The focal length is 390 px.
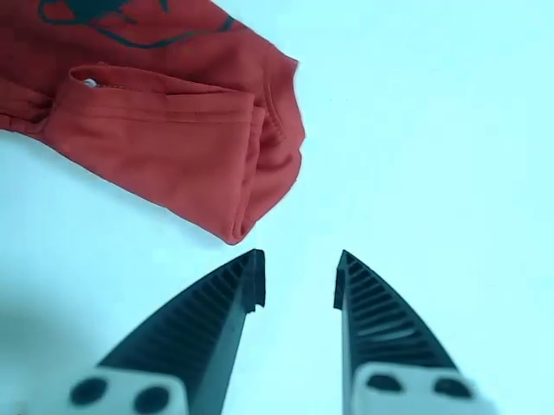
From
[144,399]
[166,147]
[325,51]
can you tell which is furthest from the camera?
[325,51]

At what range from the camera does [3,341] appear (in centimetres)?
24.0

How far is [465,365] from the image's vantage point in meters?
0.310

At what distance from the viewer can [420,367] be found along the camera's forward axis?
0.266 ft

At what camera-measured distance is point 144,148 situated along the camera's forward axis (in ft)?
0.725

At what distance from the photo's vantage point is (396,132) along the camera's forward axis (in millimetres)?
285

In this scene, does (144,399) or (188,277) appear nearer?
(144,399)

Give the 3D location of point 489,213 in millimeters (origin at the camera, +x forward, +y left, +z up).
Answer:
(305, -158, -5)

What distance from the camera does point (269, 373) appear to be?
0.908 feet

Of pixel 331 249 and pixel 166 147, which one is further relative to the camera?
pixel 331 249

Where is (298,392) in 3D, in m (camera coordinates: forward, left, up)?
(0.282, -0.008, -0.133)

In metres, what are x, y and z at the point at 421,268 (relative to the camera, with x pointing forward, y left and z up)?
(0.297, -0.103, -0.046)

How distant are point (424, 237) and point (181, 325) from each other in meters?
0.239

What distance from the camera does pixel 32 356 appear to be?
0.801 ft

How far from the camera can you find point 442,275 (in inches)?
11.85

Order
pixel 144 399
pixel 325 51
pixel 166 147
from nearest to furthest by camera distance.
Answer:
pixel 144 399 → pixel 166 147 → pixel 325 51

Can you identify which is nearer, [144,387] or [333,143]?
[144,387]

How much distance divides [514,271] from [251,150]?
0.768 feet

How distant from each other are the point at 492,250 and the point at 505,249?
11 mm

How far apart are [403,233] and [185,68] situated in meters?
0.190

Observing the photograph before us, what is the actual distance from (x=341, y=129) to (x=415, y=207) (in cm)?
8.2

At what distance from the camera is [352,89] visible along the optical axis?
0.276 m

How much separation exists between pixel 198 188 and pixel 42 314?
5.07 inches
